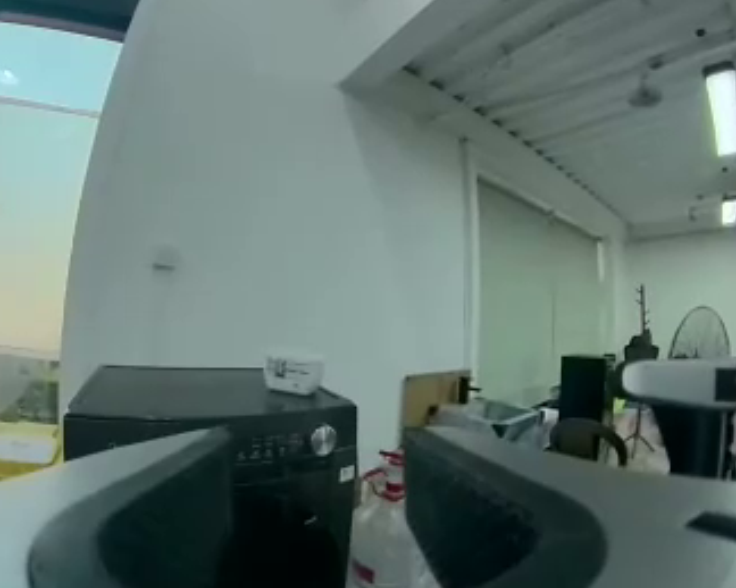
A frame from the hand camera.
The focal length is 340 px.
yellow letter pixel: No yellow letter visible.
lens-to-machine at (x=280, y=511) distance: 0.63 m.
